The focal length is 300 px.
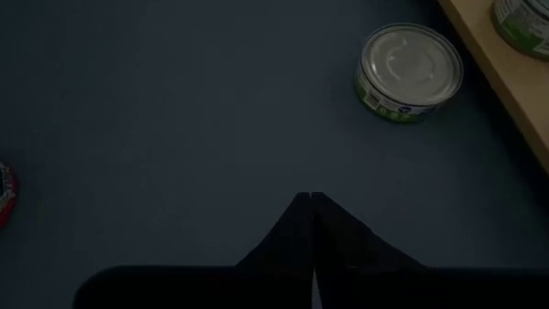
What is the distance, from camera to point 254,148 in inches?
10.05

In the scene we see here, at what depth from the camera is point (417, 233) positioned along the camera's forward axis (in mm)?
226

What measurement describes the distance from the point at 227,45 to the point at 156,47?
0.072 metres

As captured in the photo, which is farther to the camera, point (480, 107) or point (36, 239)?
point (480, 107)

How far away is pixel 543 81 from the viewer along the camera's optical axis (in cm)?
22.6

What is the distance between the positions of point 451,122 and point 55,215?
0.342 meters

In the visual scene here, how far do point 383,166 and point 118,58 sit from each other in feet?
0.892

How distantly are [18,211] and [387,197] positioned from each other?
294 mm

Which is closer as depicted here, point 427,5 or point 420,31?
point 420,31

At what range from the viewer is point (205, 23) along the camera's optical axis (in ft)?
1.021

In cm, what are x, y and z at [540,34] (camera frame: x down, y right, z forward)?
(-9.1, 20.2, 22.0)

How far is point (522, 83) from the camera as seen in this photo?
0.739ft

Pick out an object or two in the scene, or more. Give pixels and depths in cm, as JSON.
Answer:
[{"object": "silver-lidded can", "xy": [409, 71], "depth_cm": 24.2}]

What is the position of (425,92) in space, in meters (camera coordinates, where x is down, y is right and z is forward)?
(-0.050, 0.122, 0.236)

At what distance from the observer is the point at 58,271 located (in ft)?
0.717

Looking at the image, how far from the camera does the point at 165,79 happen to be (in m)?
0.284

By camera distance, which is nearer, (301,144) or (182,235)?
(182,235)

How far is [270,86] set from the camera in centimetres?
28.0
